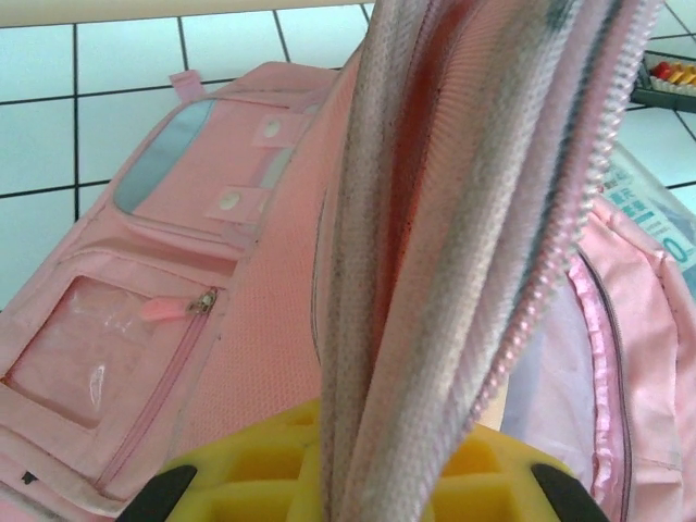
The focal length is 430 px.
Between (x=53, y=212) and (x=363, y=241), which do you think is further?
(x=53, y=212)

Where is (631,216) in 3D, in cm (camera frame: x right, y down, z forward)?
(26.2, -4.3, 39.1)

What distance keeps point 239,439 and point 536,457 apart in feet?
0.155

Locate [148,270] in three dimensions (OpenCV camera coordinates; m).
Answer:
(-0.124, 0.004, 0.269)

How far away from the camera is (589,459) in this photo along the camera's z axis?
0.794 ft

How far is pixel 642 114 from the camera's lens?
0.451m

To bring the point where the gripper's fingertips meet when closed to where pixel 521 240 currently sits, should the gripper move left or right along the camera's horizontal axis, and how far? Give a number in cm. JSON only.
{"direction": "right", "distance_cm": 1.9}

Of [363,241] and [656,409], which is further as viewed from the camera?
[656,409]

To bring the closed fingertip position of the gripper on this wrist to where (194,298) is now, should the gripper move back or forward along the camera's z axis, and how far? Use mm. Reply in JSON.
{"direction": "forward", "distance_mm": 170}

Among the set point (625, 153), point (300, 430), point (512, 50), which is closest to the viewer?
point (512, 50)

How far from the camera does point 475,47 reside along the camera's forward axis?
62 mm

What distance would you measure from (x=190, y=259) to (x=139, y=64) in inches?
10.10

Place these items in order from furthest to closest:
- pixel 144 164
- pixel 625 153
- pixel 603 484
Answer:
pixel 625 153 > pixel 144 164 > pixel 603 484

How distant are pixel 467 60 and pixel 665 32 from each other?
634 millimetres

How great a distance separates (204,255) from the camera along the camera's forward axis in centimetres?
27.0

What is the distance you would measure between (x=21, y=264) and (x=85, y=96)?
0.170 meters

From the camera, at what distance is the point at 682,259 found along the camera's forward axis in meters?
0.377

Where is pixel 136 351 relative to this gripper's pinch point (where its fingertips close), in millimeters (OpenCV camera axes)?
(-127, 19, 162)

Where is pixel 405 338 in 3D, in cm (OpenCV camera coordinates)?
(0.7, 0.9, 5.4)

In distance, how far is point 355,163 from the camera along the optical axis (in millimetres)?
65

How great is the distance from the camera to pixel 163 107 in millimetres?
392

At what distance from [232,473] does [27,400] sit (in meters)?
0.251

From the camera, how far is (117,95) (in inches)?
15.45

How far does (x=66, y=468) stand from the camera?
8.96 inches

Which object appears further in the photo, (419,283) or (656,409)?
(656,409)

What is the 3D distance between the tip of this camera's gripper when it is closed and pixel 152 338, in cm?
20.2
